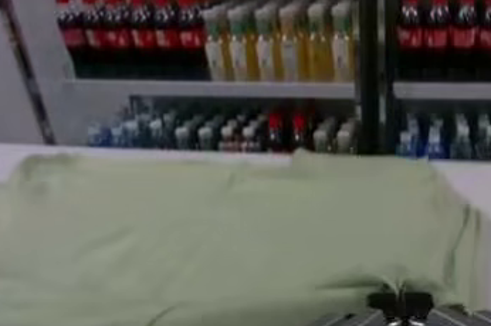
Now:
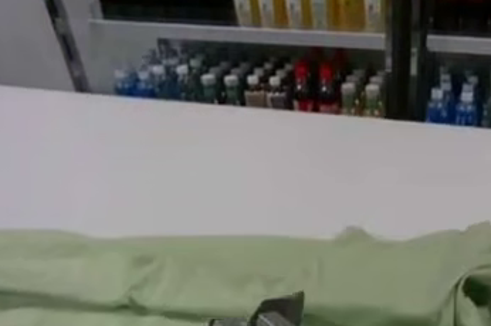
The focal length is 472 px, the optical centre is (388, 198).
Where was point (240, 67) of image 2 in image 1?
[214, 119]
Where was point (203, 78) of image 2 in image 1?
[177, 132]
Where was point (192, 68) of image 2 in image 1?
[165, 123]
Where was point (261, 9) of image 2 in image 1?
[234, 64]
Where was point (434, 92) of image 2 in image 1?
[403, 136]
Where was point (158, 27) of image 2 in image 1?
[131, 85]
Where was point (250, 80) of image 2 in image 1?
[224, 131]
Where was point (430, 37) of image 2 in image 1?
[396, 85]
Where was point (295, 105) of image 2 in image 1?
[269, 151]
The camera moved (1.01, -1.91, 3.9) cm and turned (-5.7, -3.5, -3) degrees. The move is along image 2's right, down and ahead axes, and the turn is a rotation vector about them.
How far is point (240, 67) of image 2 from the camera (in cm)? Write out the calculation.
Same point in image 1: (214, 119)
Lens distortion: small
With the camera's turn undone = (214, 119) rotated by (5.7, 3.5, 3) degrees = (248, 64)
Parallax in x = 248 - 240 = 8 px, too small to triangulate
Estimated depth: about 149.3 cm
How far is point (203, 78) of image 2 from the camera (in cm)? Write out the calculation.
Same point in image 1: (177, 132)
Lens distortion: small
With the camera's turn undone = (177, 132) rotated by (5.7, 3.5, 3) degrees = (212, 75)
Parallax in x = 212 - 203 = 9 px, too small to triangulate
Estimated depth: about 139.5 cm
